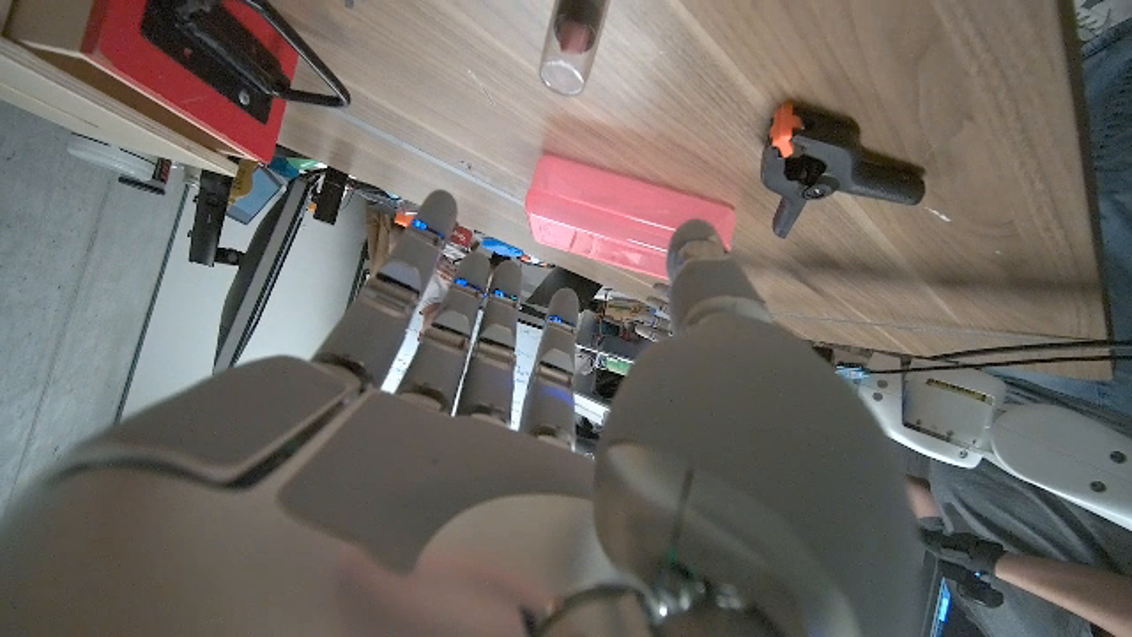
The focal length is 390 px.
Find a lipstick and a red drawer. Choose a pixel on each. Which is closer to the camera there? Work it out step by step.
Lipstick: pixel (570, 43), depth ≈ 14.0 cm
Red drawer: pixel (151, 64), depth ≈ 21.9 cm
Compare the depths: 14.0 < 21.9
Closer: lipstick
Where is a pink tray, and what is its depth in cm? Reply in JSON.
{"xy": [614, 216], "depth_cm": 37.2}
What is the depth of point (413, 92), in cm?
34.3
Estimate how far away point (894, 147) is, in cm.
24.3
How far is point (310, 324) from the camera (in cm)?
214.3
